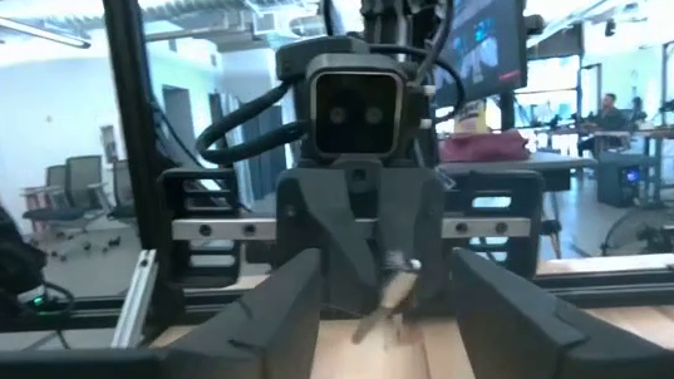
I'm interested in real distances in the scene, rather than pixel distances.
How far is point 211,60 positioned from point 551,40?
3.890m

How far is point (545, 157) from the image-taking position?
2.907 ft

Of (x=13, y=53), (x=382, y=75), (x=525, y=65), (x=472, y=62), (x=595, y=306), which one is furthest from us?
(x=13, y=53)

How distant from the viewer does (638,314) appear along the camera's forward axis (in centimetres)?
45.3

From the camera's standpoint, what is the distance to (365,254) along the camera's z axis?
0.136 meters

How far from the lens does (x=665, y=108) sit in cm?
393.8

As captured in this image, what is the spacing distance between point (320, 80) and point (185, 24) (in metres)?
5.163

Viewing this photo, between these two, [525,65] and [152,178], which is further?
[525,65]

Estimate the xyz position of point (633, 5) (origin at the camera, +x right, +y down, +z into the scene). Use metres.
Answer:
(3.211, -1.992, 4.286)

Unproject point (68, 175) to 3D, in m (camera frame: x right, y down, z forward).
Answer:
(-2.666, -0.142, 4.114)

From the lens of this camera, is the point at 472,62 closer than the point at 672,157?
Yes

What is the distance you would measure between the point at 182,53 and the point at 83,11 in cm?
98.6

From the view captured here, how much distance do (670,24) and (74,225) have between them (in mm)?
6512

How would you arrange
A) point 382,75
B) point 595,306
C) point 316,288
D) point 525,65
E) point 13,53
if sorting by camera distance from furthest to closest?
point 13,53
point 525,65
point 595,306
point 382,75
point 316,288

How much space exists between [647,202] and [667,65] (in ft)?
5.657

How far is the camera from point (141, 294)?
0.499 m

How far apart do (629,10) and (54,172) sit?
247.26 inches

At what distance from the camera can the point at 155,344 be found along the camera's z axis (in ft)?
1.641

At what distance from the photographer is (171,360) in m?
0.035

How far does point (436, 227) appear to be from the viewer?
180mm

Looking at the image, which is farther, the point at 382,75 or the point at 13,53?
the point at 13,53

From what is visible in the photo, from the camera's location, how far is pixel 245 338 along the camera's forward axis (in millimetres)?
60

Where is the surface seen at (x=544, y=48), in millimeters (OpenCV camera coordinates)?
(2345, -1597, 4521)
